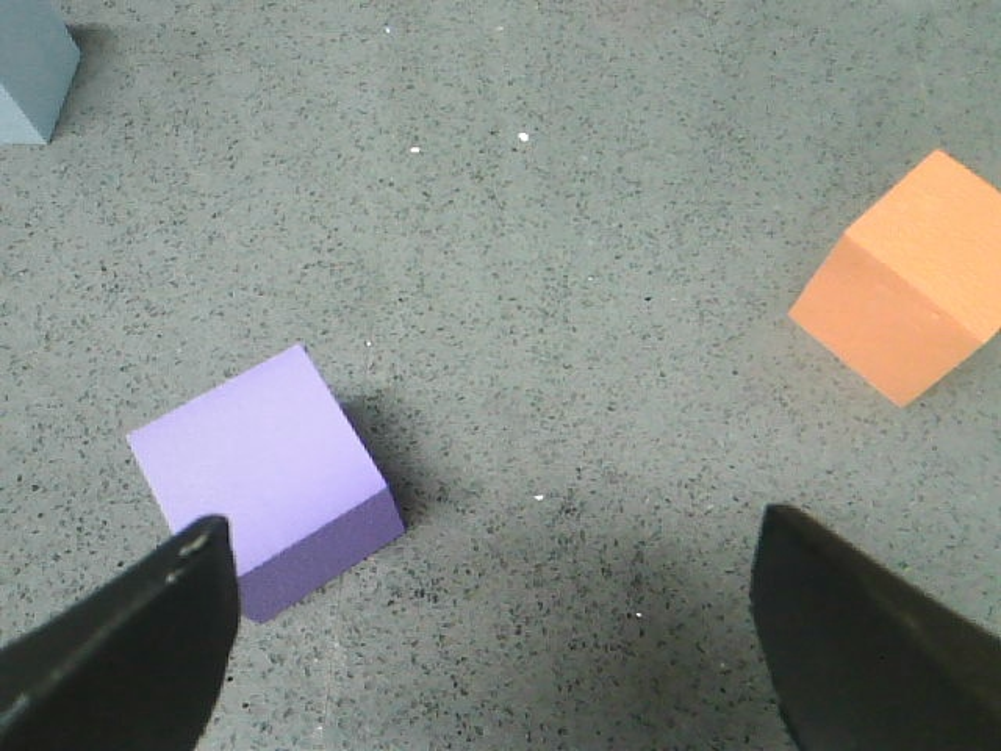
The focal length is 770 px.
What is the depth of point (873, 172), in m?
0.37
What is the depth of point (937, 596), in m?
0.28
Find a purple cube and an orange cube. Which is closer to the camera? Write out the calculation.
Purple cube: at (268, 471), depth: about 24.0 cm
Orange cube: at (907, 299), depth: about 27.8 cm
Comparison: 24.0 < 27.8
Closer: purple cube
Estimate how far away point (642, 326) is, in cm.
33.2
